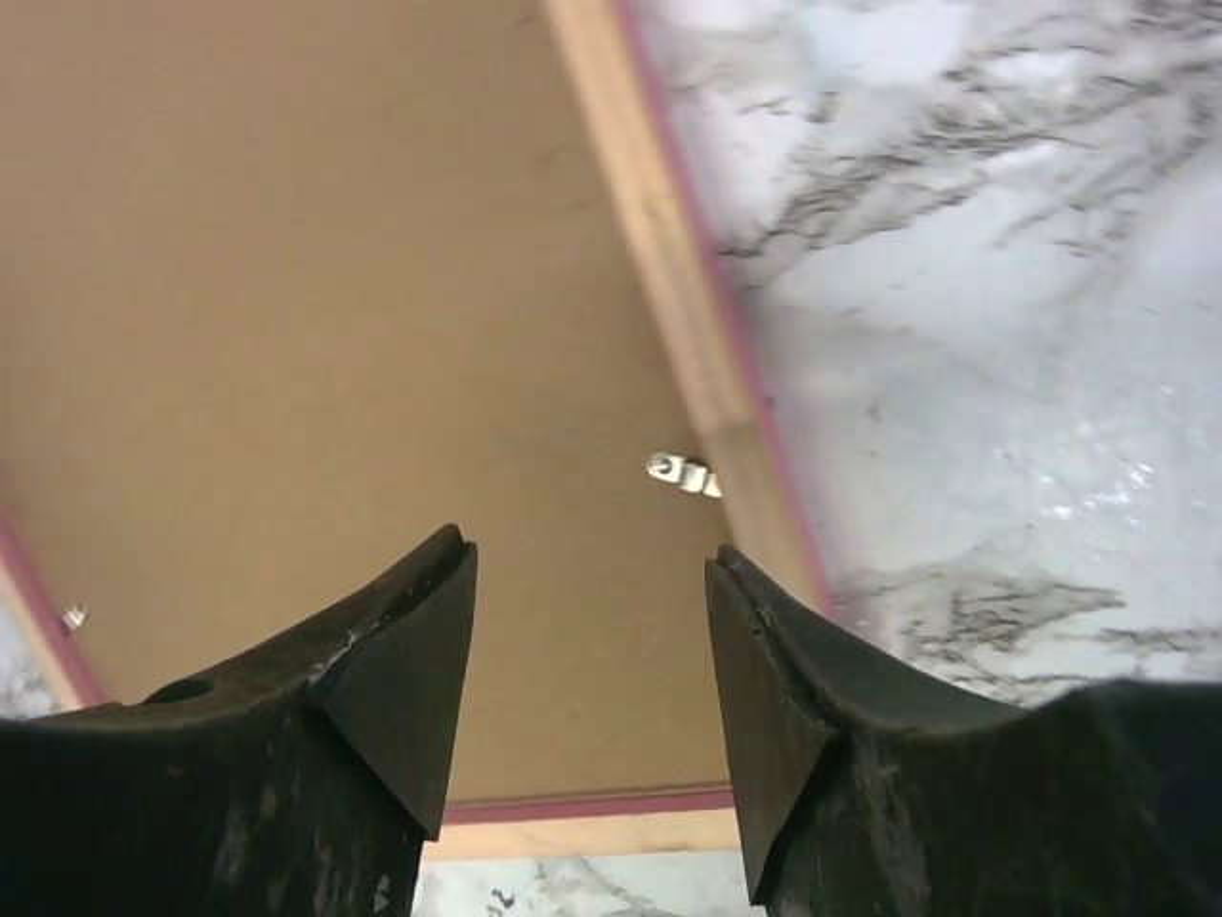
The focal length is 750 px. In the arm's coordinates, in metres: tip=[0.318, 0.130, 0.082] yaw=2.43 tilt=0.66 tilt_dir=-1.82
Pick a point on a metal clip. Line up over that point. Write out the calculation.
Metal clip: pixel (684, 472)
Going straight down, the gripper lands at: (682, 463)
Gap right in the image ~ 0.001 m
Gap up in the image ~ -0.003 m
Image right, in the arm's axes = (cos(yaw), sin(yaw)) = (cos(2.43), sin(2.43)) = (-0.757, 0.653)
Image up, in the arm's axes = (-sin(yaw), cos(yaw)) = (-0.653, -0.757)
Move = gap right * image right + gap up * image up = 0.001 * (-0.757, 0.653) + (-0.003) * (-0.653, -0.757) = (0.001, 0.003) m
Goal = tip + move = (0.318, 0.130) + (0.001, 0.003) = (0.319, 0.133) m
Distance to move = sqrt(0.001**2 + 0.003**2) = 0.003 m
Lined up before moving (within 0.02 m)? 0.003 < 0.02, so yes
